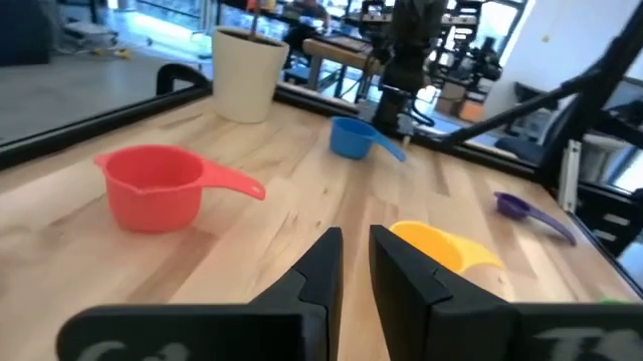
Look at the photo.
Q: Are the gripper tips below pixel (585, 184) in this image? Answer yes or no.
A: yes
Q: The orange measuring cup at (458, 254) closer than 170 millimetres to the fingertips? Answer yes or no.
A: no
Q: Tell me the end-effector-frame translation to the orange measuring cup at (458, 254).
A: right: 124 millimetres, down: 123 millimetres and forward: 187 millimetres
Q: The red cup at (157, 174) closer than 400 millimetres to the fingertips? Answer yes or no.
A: yes
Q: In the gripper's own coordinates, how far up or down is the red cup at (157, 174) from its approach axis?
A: down: 52 millimetres
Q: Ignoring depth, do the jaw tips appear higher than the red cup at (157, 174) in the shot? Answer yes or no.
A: no
